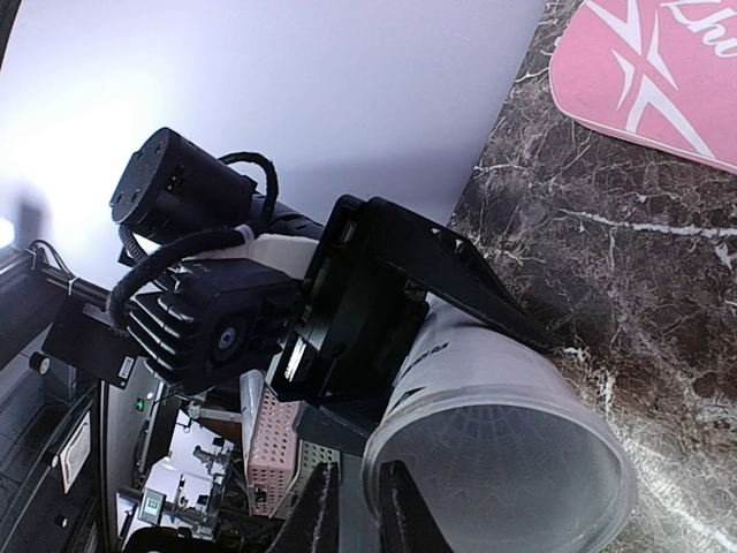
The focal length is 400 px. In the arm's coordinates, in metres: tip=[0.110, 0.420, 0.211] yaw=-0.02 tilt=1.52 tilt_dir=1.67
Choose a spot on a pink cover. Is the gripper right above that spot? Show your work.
Pink cover: at (643, 69)
Spot straight below the gripper: (530, 502)
Error right in the image ≈ 0.215 m
Error up in the image ≈ 0.283 m
Image right, in the arm's axes = (cos(yaw), sin(yaw)) = (cos(-0.02), sin(-0.02)) = (1.000, -0.020)
Image up, in the arm's axes = (-sin(yaw), cos(yaw)) = (0.020, 1.000)
Move = error right × image right + error up × image up = 0.215 × (1.000, -0.020) + 0.283 × (0.020, 1.000) = (0.221, 0.279) m
New position = tip + move = (0.110, 0.420) + (0.221, 0.279) = (0.331, 0.699) m
Distance to move = √(0.221² + 0.279²) = 0.356 m
Lined up (within 0.02 m)? 0.356 ≥ 0.02, so no
